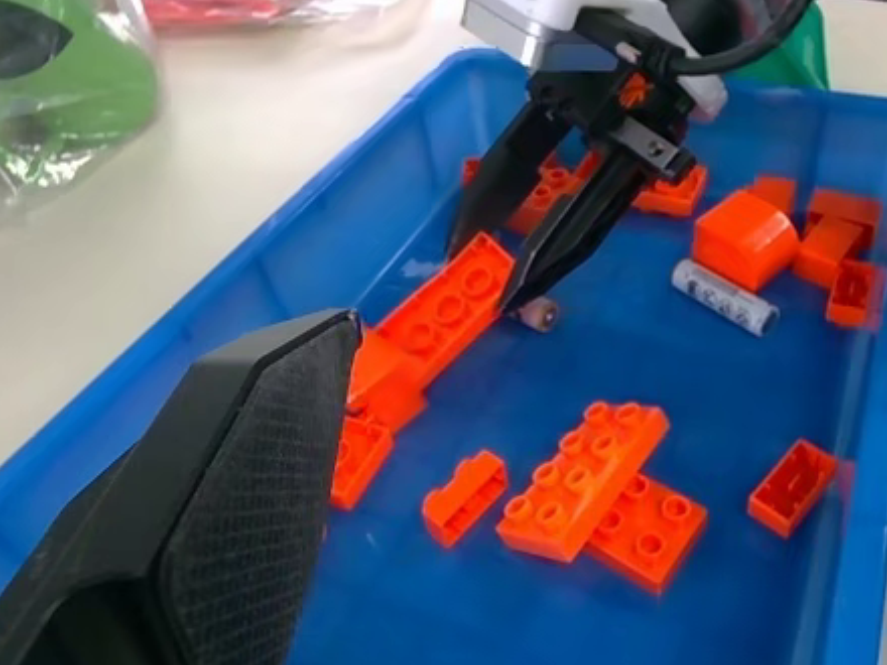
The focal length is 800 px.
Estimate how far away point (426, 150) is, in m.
0.371
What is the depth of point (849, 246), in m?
0.319
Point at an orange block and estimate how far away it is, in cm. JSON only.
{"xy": [549, 520], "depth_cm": 23.3}
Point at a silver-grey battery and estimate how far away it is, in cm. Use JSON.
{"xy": [696, 283], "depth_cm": 31.7}
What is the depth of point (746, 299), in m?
0.307
